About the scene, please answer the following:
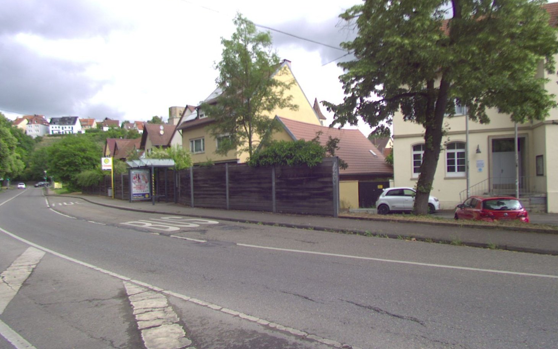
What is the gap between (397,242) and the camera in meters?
8.97

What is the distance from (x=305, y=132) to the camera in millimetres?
30878

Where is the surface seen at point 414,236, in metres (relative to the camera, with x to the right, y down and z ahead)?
(3.23, 1.44, 9.23)

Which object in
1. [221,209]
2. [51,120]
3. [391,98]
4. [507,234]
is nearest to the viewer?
[507,234]

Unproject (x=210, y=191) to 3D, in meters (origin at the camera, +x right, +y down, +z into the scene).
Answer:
(-3.36, 0.83, 18.49)

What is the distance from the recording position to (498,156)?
936 inches

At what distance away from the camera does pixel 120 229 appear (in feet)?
44.3

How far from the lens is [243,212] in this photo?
16.4 metres

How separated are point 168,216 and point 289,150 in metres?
6.57

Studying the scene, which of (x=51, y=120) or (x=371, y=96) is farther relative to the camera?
(x=51, y=120)

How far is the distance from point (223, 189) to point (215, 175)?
0.94 m

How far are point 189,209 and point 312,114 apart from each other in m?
24.5

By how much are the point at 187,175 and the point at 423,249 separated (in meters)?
14.7

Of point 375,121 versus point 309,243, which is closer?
point 309,243

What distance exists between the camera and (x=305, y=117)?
3991cm

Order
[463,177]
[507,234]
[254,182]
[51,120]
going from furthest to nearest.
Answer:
[51,120] > [463,177] > [254,182] > [507,234]

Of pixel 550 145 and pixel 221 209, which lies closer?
pixel 221 209

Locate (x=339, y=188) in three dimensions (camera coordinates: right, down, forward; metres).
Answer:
(2.09, 0.47, 13.34)

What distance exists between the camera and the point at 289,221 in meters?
13.0

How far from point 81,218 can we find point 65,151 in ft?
110

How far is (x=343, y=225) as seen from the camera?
37.4ft

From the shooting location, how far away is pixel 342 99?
1579 cm

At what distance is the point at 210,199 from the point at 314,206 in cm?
650
